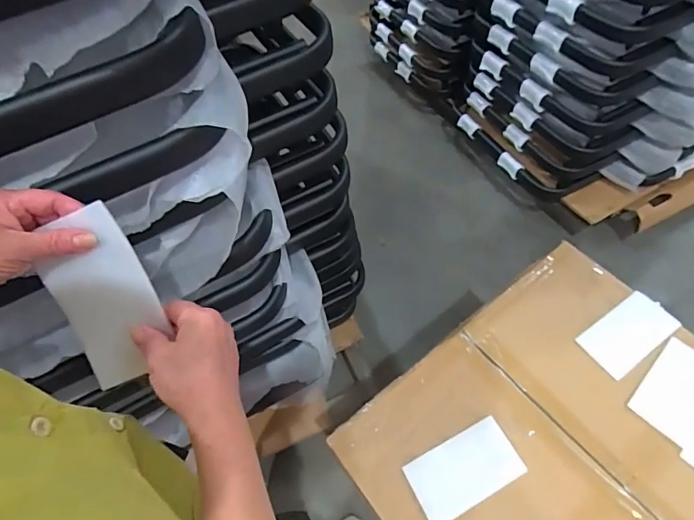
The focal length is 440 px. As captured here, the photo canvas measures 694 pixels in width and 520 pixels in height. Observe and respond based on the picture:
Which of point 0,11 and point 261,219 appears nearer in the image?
point 0,11

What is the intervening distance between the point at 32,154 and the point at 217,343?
0.23 metres

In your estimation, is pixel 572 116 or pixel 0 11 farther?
pixel 572 116

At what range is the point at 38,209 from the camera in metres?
0.35

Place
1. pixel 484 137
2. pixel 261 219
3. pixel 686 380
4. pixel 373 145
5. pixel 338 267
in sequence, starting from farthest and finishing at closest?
pixel 373 145, pixel 484 137, pixel 338 267, pixel 686 380, pixel 261 219

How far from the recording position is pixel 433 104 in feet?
6.19

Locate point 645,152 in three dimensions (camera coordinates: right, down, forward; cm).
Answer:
(89.7, -32.6, 129.8)

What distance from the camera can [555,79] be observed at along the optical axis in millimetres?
1214

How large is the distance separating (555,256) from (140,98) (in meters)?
0.70

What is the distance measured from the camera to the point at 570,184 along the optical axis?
1382mm

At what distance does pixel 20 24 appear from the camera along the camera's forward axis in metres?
0.34

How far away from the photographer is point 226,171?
479 millimetres

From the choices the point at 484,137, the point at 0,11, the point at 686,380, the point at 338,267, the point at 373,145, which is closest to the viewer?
the point at 0,11

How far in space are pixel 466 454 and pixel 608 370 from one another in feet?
0.84

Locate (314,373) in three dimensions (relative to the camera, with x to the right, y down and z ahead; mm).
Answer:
(-63, 225, 901)

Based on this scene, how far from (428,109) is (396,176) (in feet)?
1.25

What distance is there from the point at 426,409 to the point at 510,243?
1006mm

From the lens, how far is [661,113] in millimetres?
1194

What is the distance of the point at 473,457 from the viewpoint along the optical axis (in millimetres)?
608

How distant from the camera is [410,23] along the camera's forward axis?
5.656 feet

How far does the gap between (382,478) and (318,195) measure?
0.45 metres

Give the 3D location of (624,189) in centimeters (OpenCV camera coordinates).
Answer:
(89.5, -22.7, 139.5)

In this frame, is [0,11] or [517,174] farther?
[517,174]
